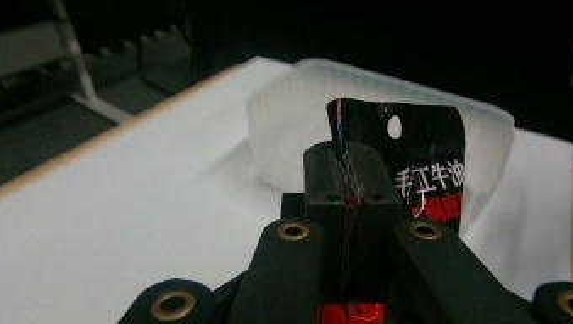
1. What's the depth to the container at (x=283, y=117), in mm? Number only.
402
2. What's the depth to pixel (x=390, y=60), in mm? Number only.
1026
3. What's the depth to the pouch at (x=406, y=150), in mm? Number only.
119
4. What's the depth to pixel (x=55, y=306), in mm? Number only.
287
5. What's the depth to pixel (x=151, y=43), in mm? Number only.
2341
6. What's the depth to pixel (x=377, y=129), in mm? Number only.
116
